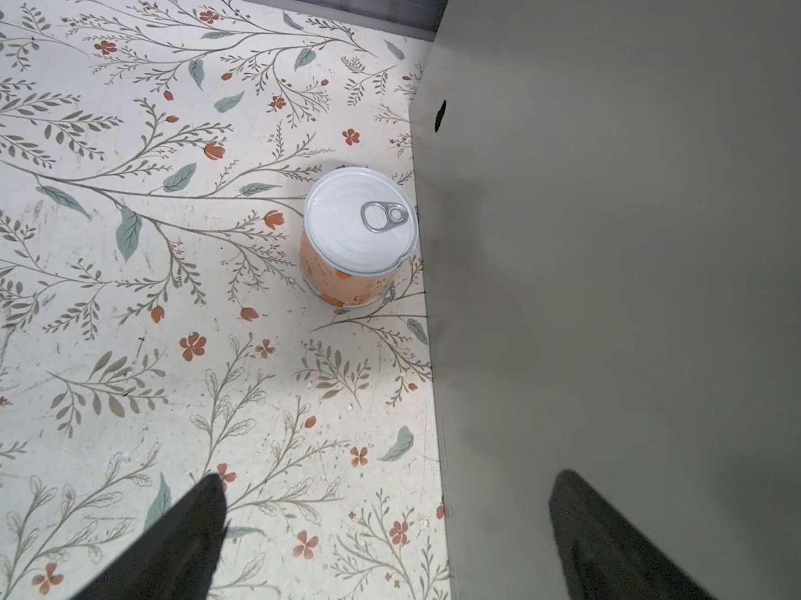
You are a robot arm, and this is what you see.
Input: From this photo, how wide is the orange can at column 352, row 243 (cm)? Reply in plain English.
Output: In reality, the orange can at column 352, row 243 is 7.4 centimeters wide.
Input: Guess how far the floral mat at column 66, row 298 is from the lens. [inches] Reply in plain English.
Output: Along the camera's viewing axis, the floral mat at column 66, row 298 is 9.1 inches out.
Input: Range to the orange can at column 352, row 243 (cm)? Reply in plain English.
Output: From where the picture was taken, the orange can at column 352, row 243 is about 22.9 centimeters away.
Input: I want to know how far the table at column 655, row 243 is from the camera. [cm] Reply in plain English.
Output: The depth of the table at column 655, row 243 is 11.1 centimeters.
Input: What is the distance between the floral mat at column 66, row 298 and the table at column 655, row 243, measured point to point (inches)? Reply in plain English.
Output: Measured point to point, the floral mat at column 66, row 298 and the table at column 655, row 243 are 12.3 inches apart.
